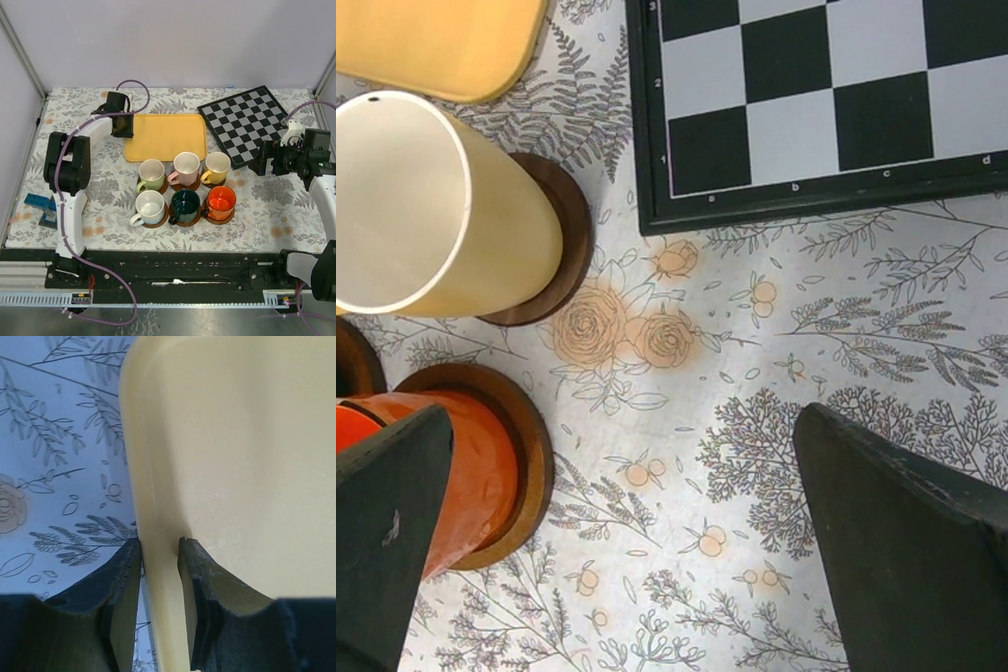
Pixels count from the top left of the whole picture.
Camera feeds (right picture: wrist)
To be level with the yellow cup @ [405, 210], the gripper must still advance 12.7 centimetres.
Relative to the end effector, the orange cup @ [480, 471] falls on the left.
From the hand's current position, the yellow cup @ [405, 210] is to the left.
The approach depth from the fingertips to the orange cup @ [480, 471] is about 4.4 centimetres.
